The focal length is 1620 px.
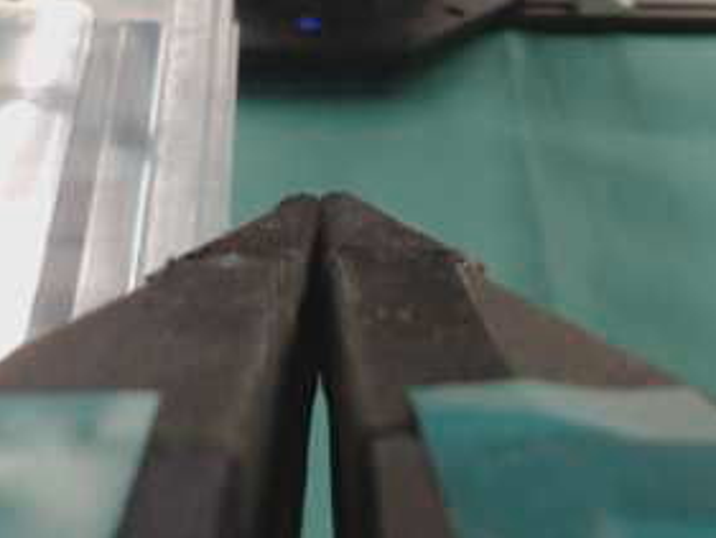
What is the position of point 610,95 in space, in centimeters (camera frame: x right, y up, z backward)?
(11.6, 7.9, -74.5)

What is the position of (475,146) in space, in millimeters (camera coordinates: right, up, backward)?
(51, 53, -704)

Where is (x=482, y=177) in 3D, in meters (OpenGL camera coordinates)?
(0.053, 0.039, -0.684)

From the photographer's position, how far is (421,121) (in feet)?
2.36

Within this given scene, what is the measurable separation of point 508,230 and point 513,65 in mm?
140

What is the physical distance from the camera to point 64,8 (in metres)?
0.48

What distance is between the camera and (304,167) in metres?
0.69

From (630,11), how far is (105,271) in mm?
430

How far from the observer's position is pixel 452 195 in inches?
26.47

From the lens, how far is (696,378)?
58.0 cm

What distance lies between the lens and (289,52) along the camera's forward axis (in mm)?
743

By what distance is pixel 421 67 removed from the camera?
759mm

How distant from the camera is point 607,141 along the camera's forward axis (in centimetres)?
71.2

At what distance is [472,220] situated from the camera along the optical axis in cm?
65.8
